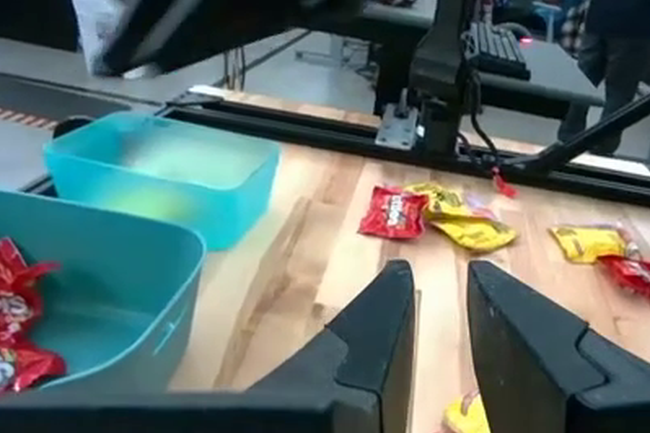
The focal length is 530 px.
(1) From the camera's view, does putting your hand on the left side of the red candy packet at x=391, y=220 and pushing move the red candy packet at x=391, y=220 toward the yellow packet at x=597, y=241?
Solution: Yes.
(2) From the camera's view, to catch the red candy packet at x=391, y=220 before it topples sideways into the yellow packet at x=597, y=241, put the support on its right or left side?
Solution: Right.
